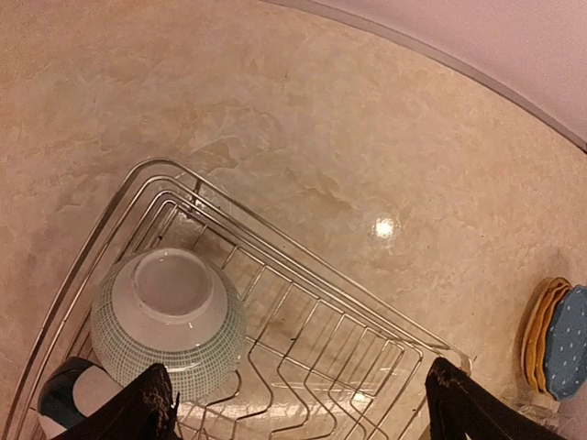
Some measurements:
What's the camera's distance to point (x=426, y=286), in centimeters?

It's about 35.3 cm away.

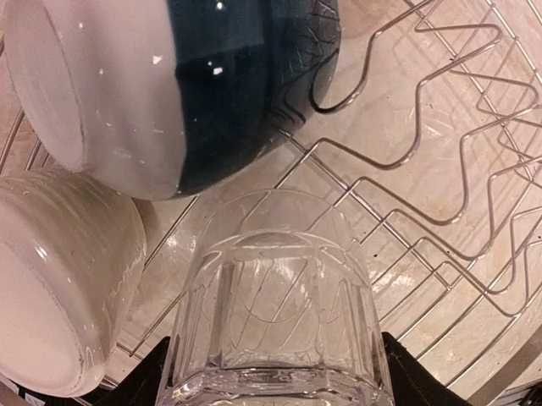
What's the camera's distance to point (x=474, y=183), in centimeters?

It's about 19.4 cm away.

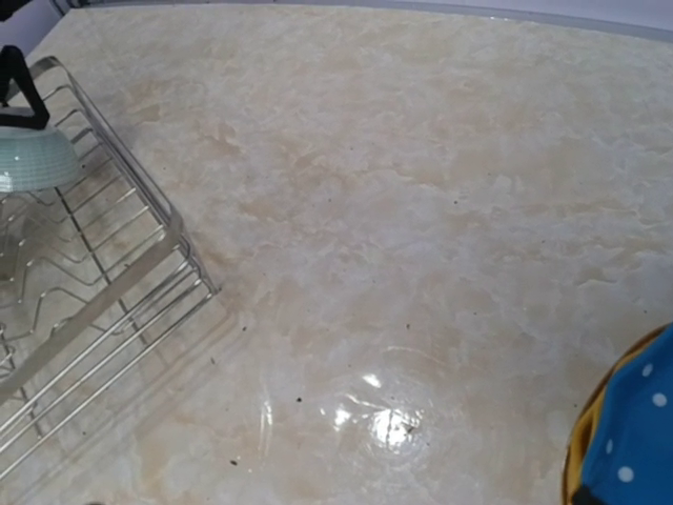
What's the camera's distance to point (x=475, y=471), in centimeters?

It's about 30.0 cm away.

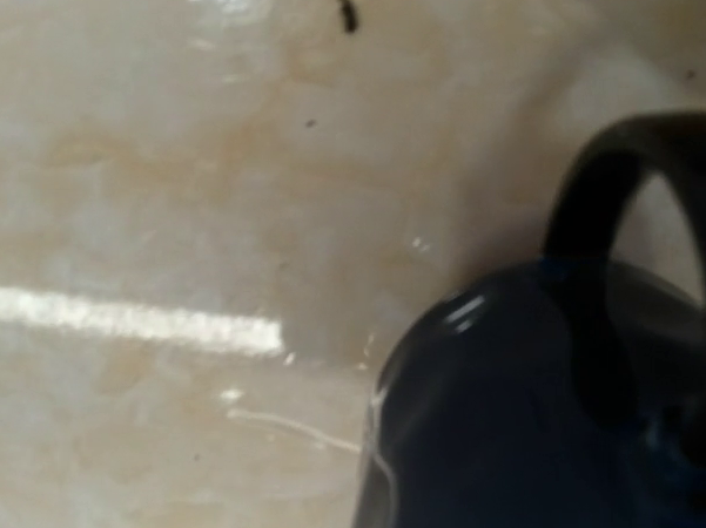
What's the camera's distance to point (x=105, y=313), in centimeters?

It's about 14.5 cm away.

